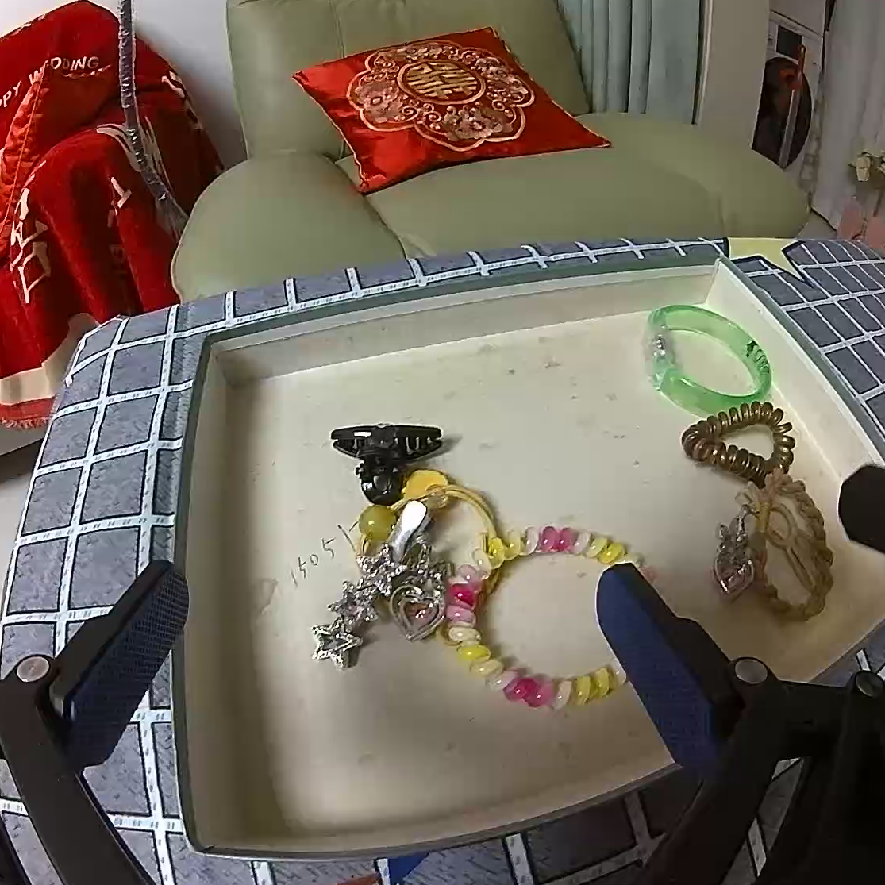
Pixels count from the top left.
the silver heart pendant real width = 1.7 centimeters
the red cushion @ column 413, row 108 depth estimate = 63.5 centimeters
